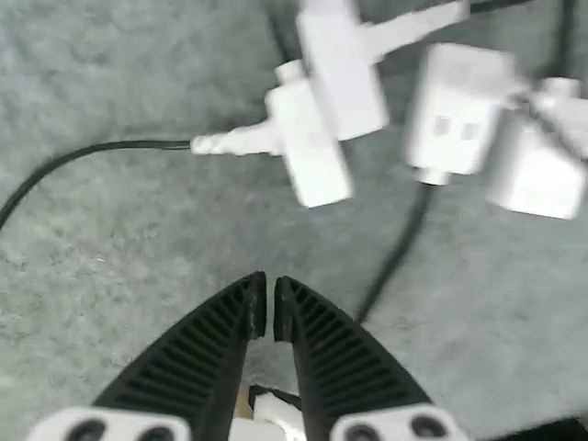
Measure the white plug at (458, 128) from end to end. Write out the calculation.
Actual size ≈ 5.9 cm
Endpoints: (446, 182), (477, 48)
Size in pixels = √((477 - 446)² + (182 - 48)²) = 138 px
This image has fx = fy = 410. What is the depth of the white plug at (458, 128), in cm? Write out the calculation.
Distance from the camera = focal length × actual size / size in pixels = 410 × 5.9 / 138 = 17.5 cm
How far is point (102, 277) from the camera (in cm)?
21.3
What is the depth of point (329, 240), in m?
0.206
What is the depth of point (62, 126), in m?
0.188
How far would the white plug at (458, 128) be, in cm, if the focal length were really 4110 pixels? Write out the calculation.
Distance from the camera = focal length × actual size / size in pixels = 4110 × 5.9 / 138 = 175.7 cm
